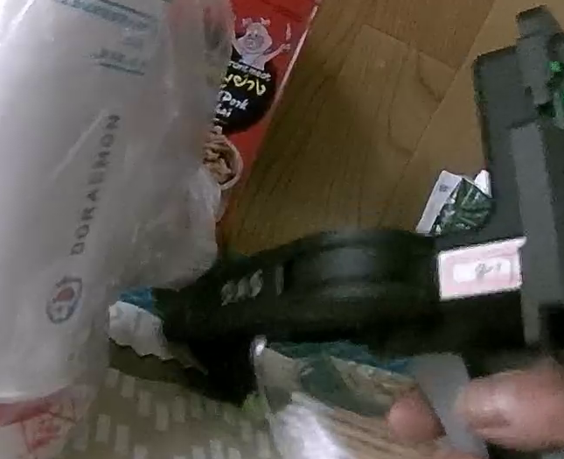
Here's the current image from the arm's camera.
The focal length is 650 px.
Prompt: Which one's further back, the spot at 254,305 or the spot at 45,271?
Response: The spot at 254,305

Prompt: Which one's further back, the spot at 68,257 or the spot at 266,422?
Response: The spot at 266,422

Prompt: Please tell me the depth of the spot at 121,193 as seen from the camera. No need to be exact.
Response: About 0.17 m

